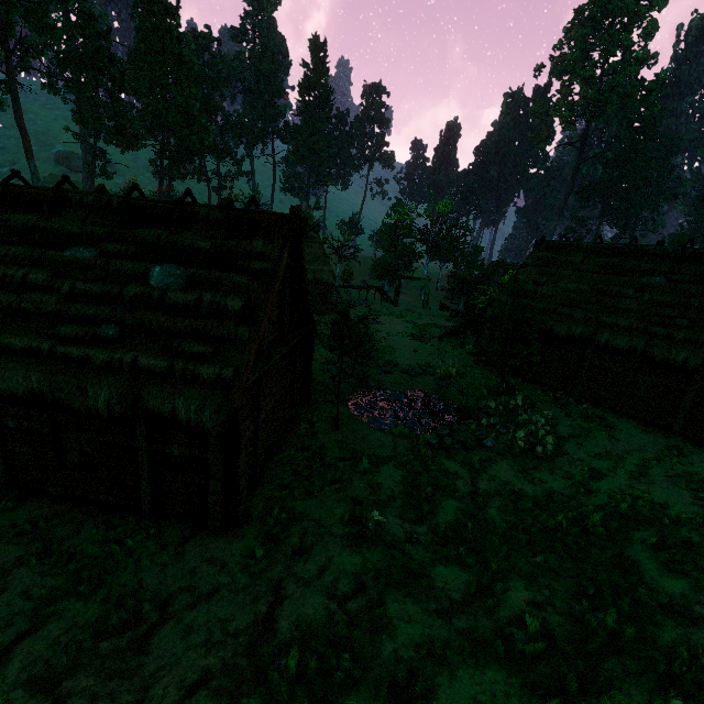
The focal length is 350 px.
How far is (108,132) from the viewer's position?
40688 mm

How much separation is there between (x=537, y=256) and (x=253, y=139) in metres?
52.8

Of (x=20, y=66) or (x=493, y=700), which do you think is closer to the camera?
(x=493, y=700)

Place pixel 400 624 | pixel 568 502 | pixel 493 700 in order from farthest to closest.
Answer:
pixel 568 502 → pixel 400 624 → pixel 493 700

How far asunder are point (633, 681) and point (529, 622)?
140cm

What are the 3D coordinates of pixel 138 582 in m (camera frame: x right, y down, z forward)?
(-4.36, 4.70, 7.18)

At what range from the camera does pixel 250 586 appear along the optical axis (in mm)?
7305

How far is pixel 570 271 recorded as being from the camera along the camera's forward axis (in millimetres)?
19828

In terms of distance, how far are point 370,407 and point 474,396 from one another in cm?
601

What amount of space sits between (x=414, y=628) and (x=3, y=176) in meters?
91.2

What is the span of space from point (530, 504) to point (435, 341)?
16.7m

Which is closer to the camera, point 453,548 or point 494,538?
point 453,548

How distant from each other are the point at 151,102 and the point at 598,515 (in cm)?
5660

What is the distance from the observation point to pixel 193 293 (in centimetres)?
894

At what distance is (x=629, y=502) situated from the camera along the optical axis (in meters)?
9.92

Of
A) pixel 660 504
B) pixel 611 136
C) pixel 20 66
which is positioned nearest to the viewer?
pixel 660 504

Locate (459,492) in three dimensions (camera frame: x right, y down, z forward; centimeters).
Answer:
(337, 440, 1105)

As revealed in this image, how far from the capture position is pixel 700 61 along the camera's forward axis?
3123 inches

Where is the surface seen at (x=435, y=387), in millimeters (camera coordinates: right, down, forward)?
(4844, 2085, 20531)

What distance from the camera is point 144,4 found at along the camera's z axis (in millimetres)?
39500

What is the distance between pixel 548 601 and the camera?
6.86 metres

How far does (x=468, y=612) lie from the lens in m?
6.63

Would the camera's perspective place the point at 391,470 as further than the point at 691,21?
No
